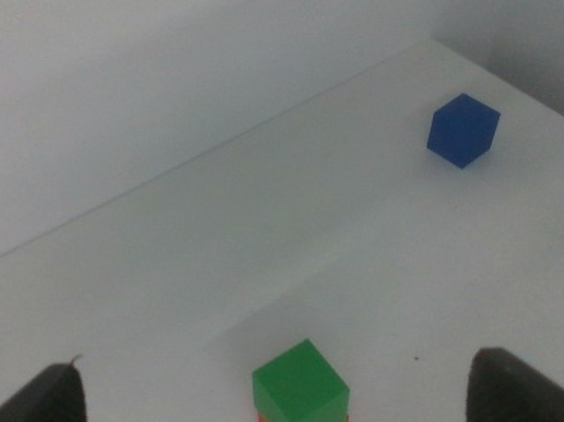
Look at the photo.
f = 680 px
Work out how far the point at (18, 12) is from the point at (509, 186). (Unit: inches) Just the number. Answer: 20.4
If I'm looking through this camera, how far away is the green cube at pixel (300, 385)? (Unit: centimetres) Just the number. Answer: 47.4
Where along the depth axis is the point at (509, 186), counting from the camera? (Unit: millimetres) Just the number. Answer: 750
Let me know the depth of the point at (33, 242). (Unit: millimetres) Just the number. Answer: 709
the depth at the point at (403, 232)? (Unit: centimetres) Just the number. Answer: 71.4
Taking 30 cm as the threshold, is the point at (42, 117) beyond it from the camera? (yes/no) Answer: yes
